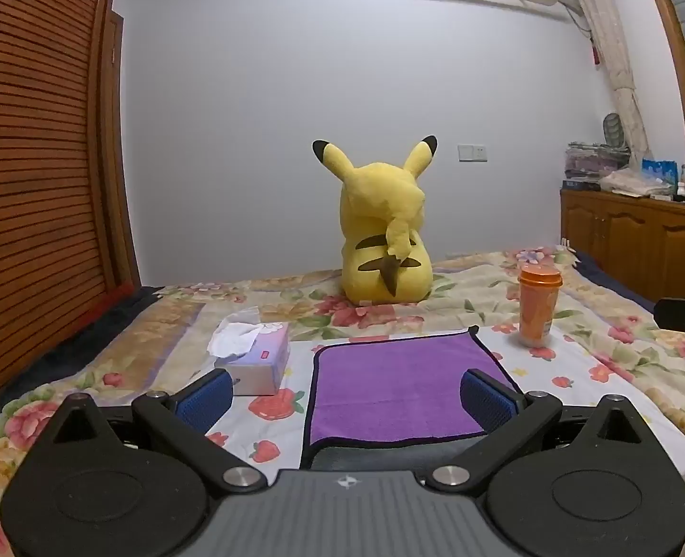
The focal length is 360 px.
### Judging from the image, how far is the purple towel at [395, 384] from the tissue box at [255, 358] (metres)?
0.204 m

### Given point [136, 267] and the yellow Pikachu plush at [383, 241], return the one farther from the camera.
Point [136, 267]

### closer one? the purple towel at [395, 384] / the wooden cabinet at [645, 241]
The purple towel

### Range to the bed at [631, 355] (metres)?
0.472 m

